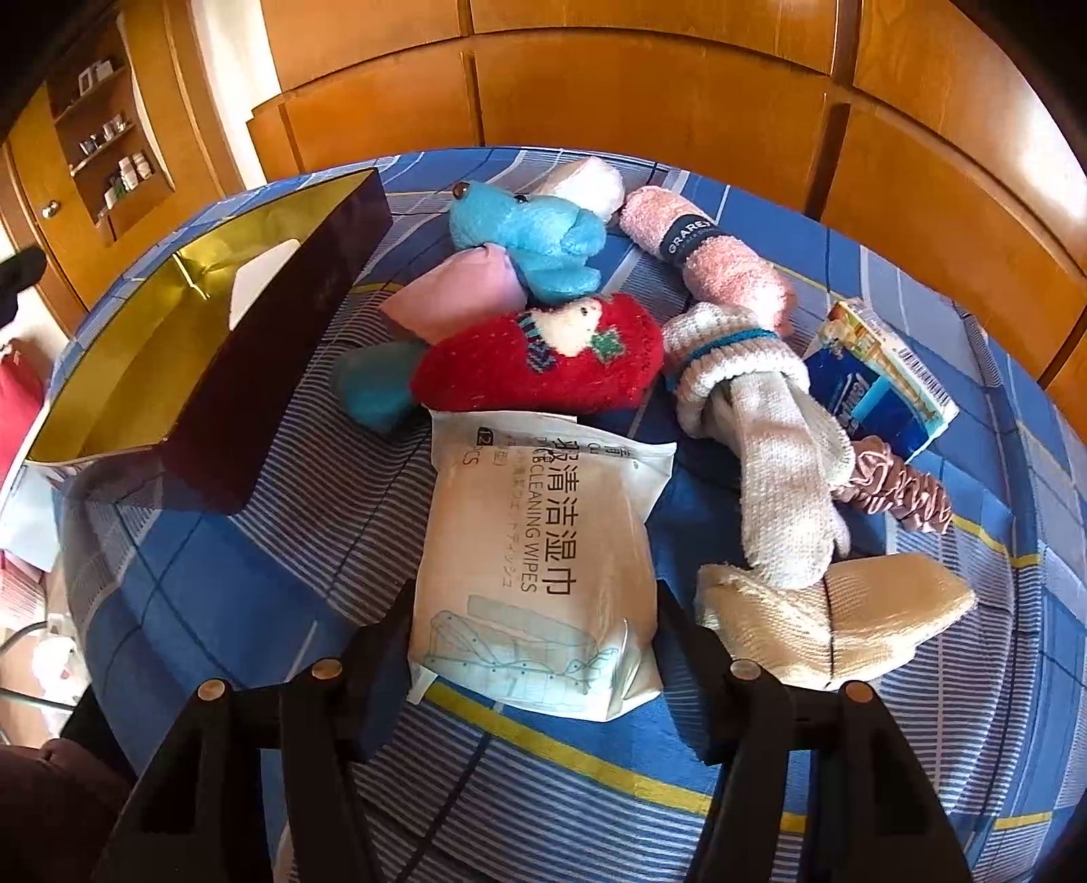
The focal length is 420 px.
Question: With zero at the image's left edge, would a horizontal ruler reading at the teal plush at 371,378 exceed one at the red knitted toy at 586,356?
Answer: no

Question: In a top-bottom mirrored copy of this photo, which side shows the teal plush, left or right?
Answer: left

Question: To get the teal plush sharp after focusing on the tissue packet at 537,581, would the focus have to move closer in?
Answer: no

